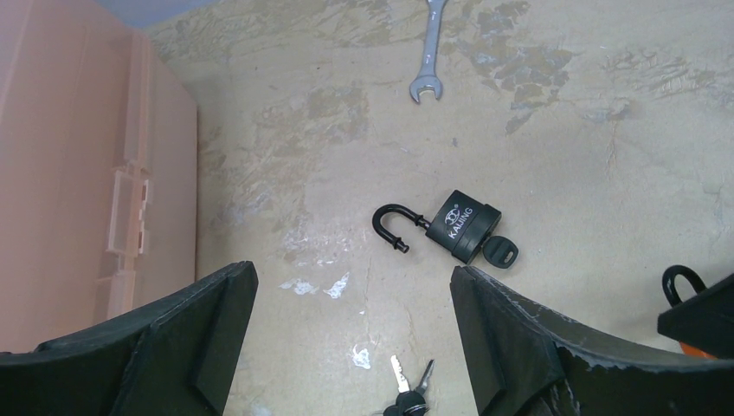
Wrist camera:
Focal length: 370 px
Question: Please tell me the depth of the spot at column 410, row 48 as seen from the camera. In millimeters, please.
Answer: 439 mm

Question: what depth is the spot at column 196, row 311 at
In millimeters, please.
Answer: 98 mm

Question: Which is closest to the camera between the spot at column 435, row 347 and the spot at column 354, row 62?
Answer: the spot at column 435, row 347

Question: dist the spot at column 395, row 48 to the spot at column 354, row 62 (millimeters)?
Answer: 51 mm

